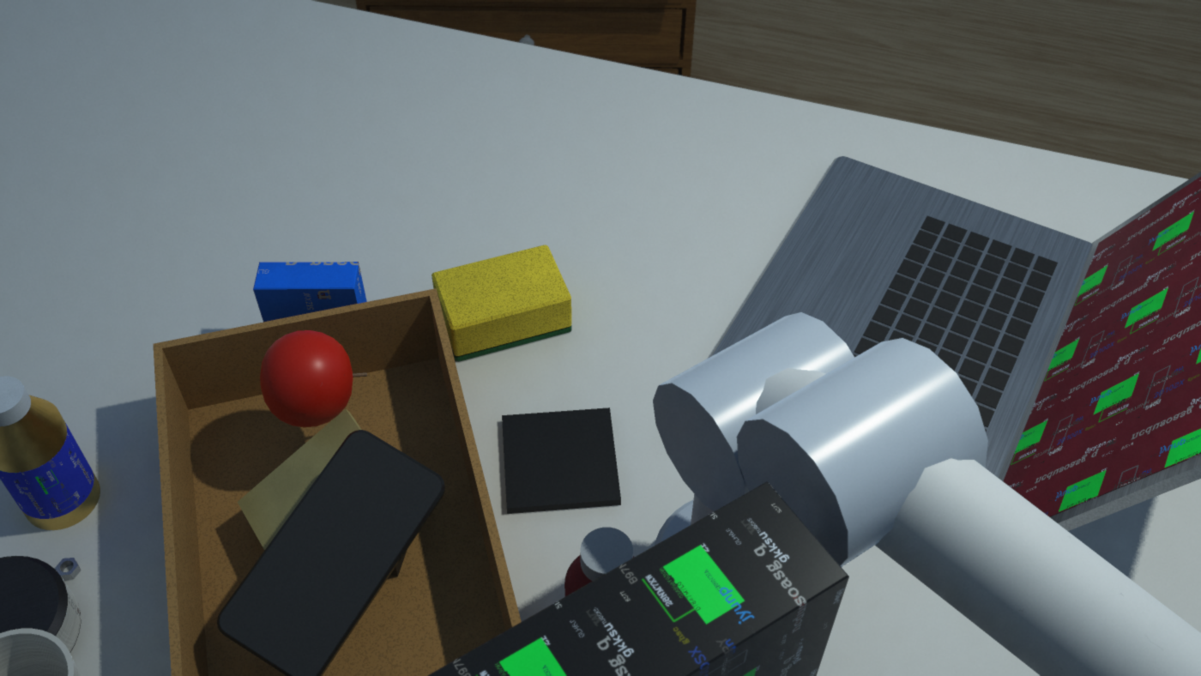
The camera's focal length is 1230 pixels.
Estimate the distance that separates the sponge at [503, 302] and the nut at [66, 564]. 35.2 centimeters
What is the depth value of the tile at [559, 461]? 87.5 centimeters
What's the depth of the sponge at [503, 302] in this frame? 92.7 centimeters
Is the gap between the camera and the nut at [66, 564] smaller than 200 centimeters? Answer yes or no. yes
